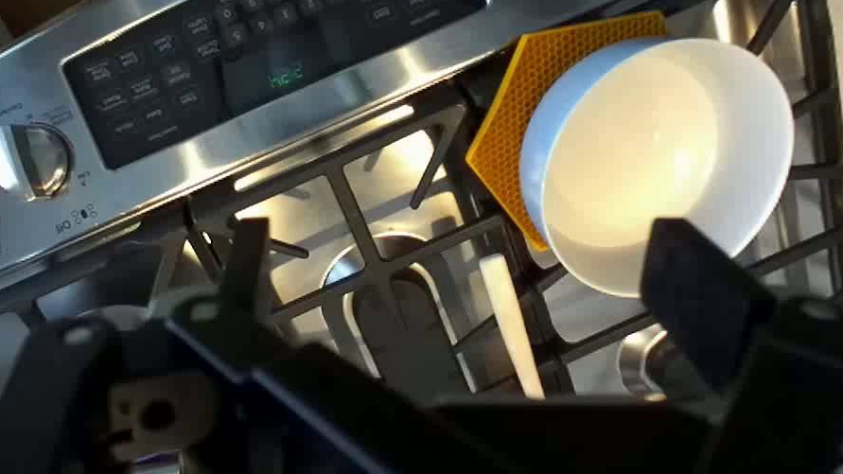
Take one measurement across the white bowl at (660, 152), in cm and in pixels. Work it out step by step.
Physical size ≈ 19.2 cm
Edge pixels: (528, 211), (790, 102)
Size in pixels = √((790 − 528)² + (211 − 102)²) = 284 px
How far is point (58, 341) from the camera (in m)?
0.105
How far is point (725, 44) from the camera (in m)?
0.452
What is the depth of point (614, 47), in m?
0.478
